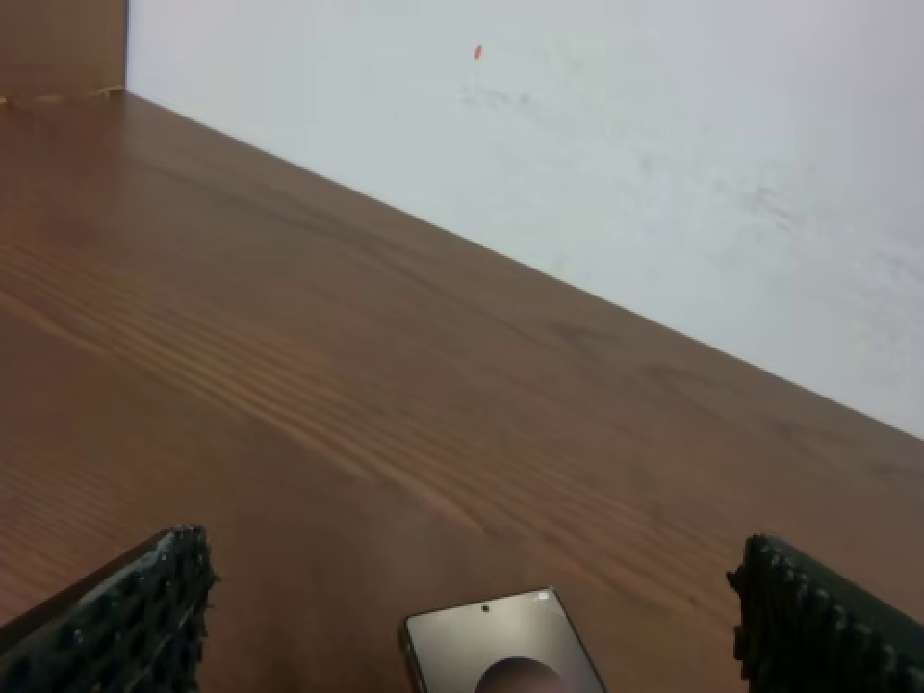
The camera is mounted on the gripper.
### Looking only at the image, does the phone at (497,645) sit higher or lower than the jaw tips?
Lower.

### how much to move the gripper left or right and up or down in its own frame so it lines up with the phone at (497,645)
Right by 5 mm / down by 151 mm.

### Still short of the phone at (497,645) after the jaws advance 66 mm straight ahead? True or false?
True.

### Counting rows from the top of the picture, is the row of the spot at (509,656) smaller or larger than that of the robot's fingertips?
Larger.

